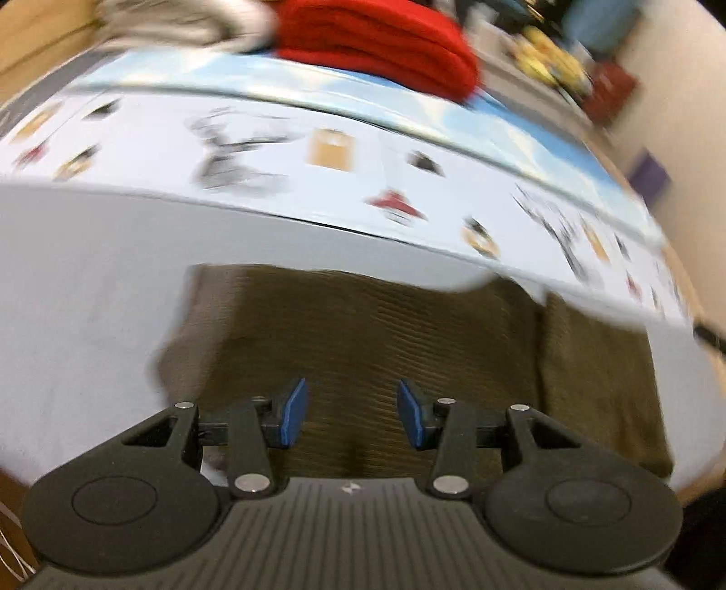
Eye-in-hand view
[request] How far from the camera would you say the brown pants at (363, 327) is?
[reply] The camera is 27.0 cm from the brown pants at (363, 327).
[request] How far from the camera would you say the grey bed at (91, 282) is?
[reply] The camera is 25.4 cm from the grey bed at (91, 282).
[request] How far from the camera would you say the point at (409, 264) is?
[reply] The camera is 38.4 cm from the point at (409, 264).
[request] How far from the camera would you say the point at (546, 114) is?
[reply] The camera is 119.7 cm from the point at (546, 114).
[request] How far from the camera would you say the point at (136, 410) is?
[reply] The camera is 21.1 cm from the point at (136, 410).
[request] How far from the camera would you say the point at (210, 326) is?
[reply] The camera is 22.4 cm from the point at (210, 326).
